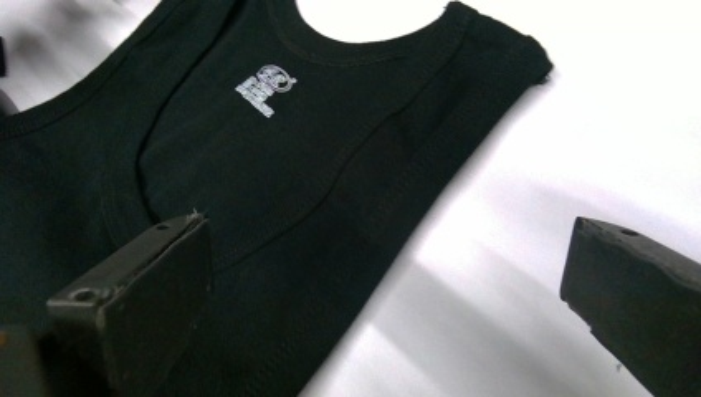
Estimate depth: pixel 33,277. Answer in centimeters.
~16.4 cm.
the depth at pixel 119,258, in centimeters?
~6.6 cm.
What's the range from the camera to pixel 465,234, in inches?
~5.1 in.
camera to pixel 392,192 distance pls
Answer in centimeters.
~13.7 cm.
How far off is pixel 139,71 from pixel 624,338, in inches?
~9.5 in.
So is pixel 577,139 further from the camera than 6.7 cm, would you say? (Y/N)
Y.
